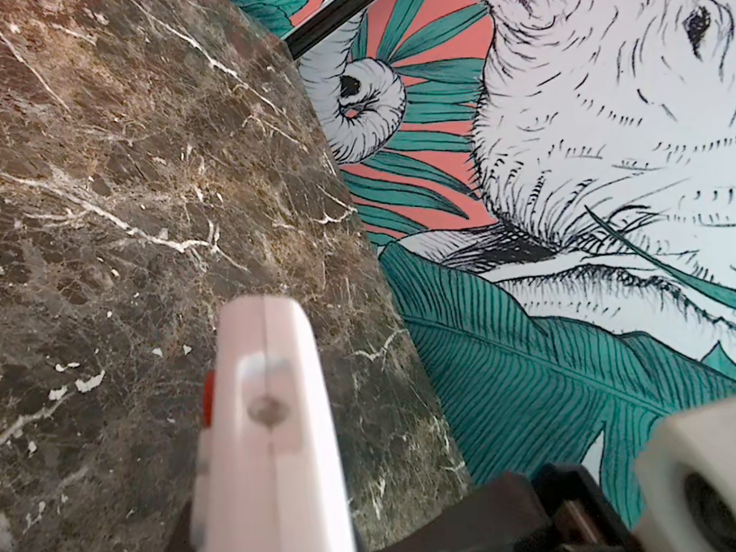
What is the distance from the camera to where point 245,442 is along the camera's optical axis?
0.064 meters

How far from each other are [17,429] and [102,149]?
7.72 inches

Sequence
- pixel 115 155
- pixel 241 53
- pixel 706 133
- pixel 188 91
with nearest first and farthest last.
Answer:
pixel 115 155
pixel 188 91
pixel 241 53
pixel 706 133

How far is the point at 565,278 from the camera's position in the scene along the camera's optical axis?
798 mm

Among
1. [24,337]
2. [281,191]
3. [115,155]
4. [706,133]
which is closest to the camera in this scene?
[24,337]

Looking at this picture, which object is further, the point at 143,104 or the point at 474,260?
the point at 474,260

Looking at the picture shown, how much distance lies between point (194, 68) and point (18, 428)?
407mm

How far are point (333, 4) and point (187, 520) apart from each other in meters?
0.931

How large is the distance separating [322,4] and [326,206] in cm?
38.2

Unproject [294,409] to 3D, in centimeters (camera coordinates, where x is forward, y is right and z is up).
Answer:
(6.9, -1.0, -1.5)

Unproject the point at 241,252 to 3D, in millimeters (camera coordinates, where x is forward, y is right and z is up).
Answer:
(477, -115, 20)

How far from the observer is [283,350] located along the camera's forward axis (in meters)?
0.077

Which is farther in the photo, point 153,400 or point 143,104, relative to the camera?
point 143,104

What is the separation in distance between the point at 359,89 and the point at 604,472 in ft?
2.007

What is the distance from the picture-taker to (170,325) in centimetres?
35.8

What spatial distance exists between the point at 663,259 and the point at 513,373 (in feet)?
0.746

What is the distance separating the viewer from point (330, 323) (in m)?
0.583

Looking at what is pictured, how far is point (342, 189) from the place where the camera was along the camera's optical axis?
0.800 metres

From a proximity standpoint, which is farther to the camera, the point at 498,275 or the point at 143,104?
the point at 498,275

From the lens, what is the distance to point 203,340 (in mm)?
381

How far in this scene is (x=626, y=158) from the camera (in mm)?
772

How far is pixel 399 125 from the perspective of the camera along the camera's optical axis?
0.880m

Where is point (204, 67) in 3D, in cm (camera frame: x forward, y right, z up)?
(55.7, -17.9, 21.3)
